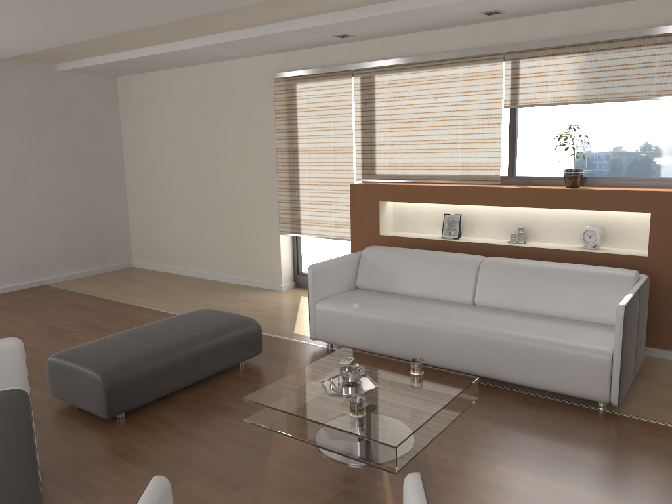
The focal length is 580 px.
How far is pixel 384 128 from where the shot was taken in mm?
5342

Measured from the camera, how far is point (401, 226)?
220 inches

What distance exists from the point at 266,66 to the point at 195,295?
8.36ft

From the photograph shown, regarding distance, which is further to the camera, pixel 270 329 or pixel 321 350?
pixel 270 329

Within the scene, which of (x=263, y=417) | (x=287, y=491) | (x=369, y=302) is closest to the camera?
(x=287, y=491)

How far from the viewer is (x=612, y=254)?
169 inches

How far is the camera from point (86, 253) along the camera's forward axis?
7419mm

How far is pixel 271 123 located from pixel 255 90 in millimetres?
401

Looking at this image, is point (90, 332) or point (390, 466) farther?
point (90, 332)

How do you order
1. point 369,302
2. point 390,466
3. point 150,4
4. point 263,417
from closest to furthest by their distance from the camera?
point 390,466
point 263,417
point 150,4
point 369,302

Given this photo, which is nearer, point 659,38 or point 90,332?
point 659,38

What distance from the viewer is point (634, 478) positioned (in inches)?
107

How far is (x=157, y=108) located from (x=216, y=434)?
5071mm

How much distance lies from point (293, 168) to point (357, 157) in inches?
31.9

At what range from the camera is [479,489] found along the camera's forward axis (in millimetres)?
2652

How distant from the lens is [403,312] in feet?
13.5

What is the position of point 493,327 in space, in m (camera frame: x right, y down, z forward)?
(1.01, 0.49, 3.76)

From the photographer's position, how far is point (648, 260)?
4.17 m

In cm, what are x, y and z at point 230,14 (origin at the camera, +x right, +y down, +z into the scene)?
(-83, -186, 457)

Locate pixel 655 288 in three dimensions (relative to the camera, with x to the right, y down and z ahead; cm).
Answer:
(229, 26, 417)

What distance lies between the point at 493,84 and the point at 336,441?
3.28 m

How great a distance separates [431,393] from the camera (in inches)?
117

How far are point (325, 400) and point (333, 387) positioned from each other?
16cm
